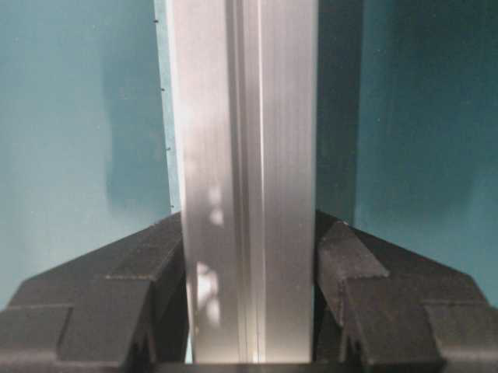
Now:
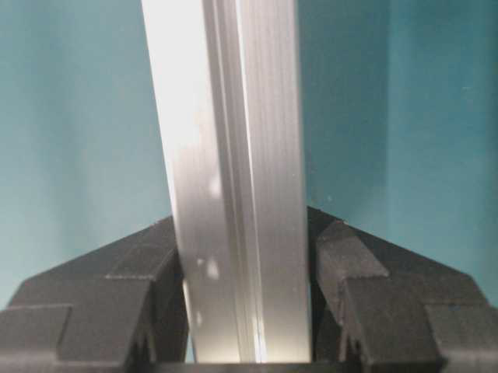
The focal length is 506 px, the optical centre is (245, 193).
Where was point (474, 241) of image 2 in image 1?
out of view
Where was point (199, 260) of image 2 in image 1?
moved
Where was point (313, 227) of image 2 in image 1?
on the gripper
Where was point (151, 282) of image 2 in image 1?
on the gripper
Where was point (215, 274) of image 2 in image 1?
moved
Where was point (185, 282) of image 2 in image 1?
moved
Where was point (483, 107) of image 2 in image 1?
out of view
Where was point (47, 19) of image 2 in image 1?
out of view
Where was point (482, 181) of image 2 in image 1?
out of view
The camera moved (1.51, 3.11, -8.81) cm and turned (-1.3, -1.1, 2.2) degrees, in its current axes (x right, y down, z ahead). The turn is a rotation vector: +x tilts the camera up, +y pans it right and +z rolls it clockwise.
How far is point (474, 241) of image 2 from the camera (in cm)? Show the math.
In image 1: out of view, so can't triangulate
Depth ≈ 27.6 cm
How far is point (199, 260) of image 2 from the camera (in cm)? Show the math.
In image 1: it moved, so can't triangulate
Depth ≈ 12.1 cm
